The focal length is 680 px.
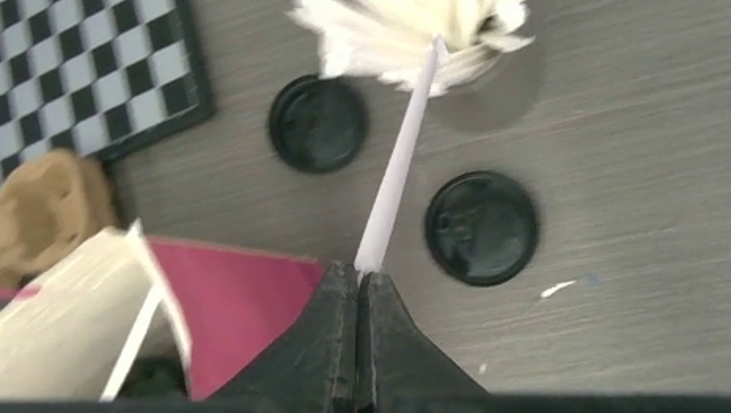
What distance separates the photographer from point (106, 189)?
661 millimetres

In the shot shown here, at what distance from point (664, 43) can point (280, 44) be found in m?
0.34

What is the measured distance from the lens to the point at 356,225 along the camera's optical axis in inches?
24.14

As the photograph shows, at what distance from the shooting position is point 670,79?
53.7cm

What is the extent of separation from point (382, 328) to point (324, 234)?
0.52 metres

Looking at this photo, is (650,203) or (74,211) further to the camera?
(74,211)

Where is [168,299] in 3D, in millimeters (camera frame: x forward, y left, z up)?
(367, 105, -50)

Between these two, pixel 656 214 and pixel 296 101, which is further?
pixel 296 101

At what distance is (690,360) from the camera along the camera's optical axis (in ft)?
1.68

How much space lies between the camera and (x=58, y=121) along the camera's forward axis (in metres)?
0.71

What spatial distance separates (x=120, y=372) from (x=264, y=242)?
0.19 metres

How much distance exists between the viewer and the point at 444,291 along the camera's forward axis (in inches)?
22.86

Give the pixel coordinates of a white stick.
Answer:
[398,160]

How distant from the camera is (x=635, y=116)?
543 mm

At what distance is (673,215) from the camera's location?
52.6cm

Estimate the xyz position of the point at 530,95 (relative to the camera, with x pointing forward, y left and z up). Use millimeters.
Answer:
(557, -136, 92)

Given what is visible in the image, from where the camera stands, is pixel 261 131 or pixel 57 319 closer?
pixel 57 319

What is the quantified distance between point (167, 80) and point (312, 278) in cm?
25.8
